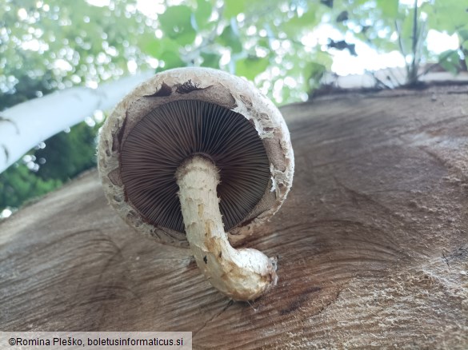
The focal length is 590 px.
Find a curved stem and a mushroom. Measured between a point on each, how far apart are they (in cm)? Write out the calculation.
Curved stem: at (214, 240), depth ≈ 22.7 cm
Mushroom: at (199, 170), depth ≈ 24.1 cm
Difference across the image ≈ 2.8 cm
Depth difference = 24.1 − 22.7 = 1.4 cm
Straight-line distance = √(difference across the image² + depth difference²) = √(2.8² + 1.4²) = 3.1 cm
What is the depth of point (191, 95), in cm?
22.7
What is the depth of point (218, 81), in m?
0.227
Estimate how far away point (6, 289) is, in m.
0.259
